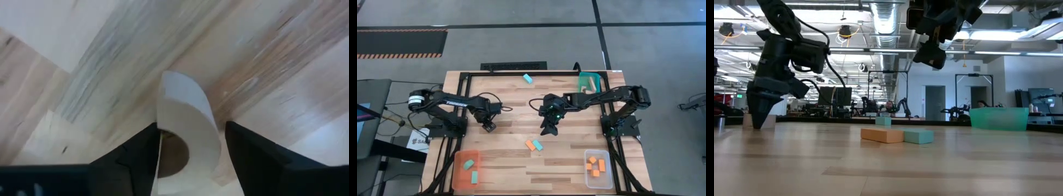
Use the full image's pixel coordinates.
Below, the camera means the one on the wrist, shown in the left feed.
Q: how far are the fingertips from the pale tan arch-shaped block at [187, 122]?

3 cm

